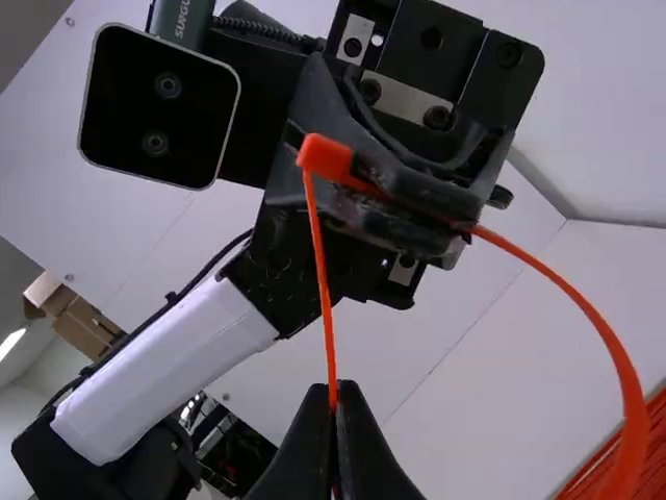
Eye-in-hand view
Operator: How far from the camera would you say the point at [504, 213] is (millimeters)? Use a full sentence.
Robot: The distance between the lens and the point at [504, 213] is 844 millimeters.
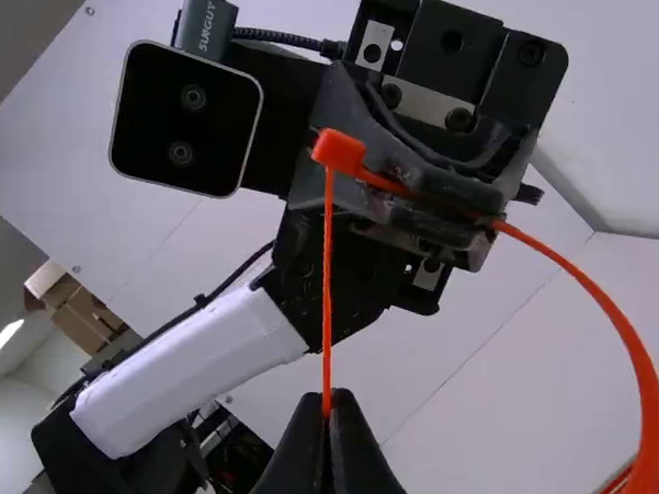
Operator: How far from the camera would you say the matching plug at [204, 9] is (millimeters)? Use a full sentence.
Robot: The distance between the lens and the matching plug at [204, 9] is 135 millimeters.
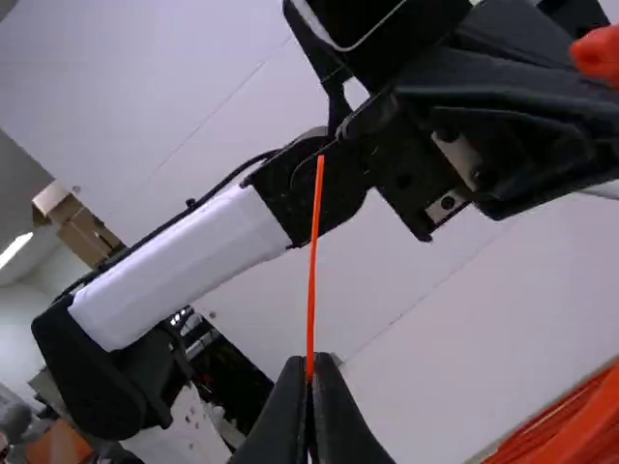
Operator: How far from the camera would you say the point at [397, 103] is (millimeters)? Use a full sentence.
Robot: The distance between the lens and the point at [397, 103] is 135 millimeters.
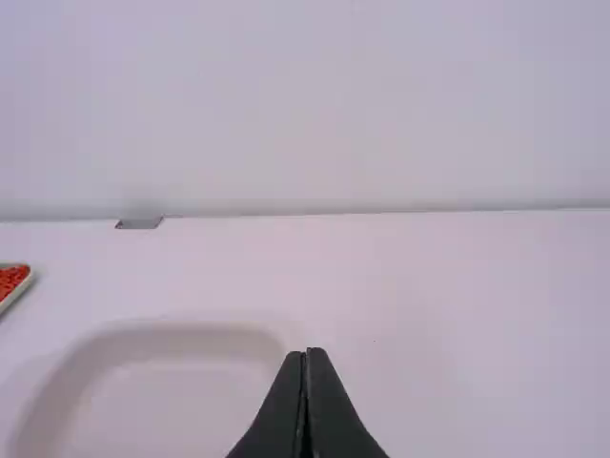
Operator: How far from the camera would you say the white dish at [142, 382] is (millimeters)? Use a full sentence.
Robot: The distance between the lens and the white dish at [142, 382] is 320 millimeters.
